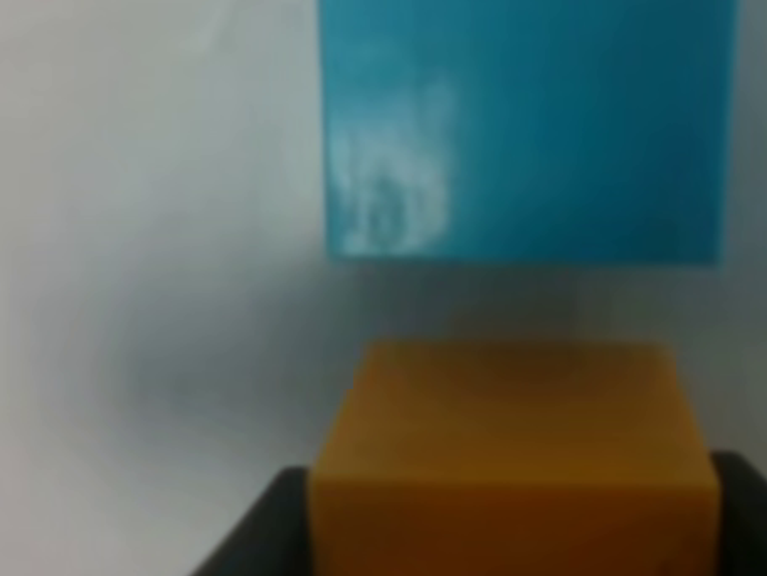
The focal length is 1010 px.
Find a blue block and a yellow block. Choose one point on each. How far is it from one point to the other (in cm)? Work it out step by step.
Blue block: pixel (525, 5), depth ~ 9.9 cm
Yellow block: pixel (515, 499), depth ~ 10.1 cm
Difference in the image plane ~ 4.9 cm
Depth difference = 10.1 - 9.9 = 0.2 cm
Straight-line distance = sqrt(difference in the image plane**2 + depth difference**2) = sqrt(4.9**2 + 0.2**2) = 4.9 cm
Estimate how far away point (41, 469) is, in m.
0.158
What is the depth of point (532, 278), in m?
0.145
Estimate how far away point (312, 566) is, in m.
0.108
